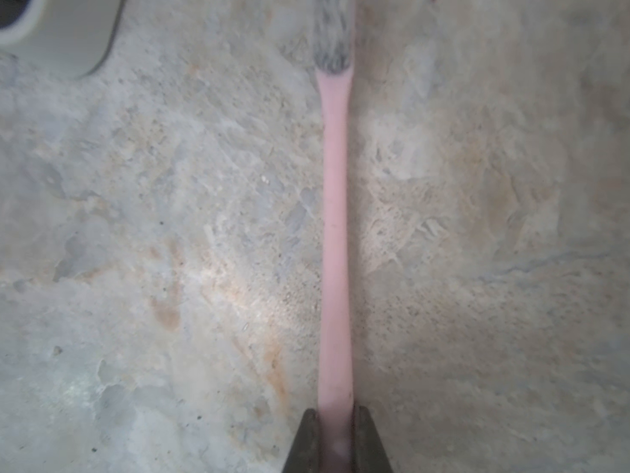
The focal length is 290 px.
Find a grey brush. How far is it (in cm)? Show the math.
Pixel: (334, 31)
Endpoints: (313, 28), (352, 29)
Apparent size = sqrt((352 - 313)**2 + (29 - 28)**2) = 39 px
Physical size ~ 1.1 cm
Distance = focal length * physical size / apparent size = 290 * 1.1 / 39 = 8.2 cm
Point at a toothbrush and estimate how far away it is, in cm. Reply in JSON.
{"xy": [337, 83], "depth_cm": 8.1}
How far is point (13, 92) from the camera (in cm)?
9.8
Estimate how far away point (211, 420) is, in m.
0.108
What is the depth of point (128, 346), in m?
0.108
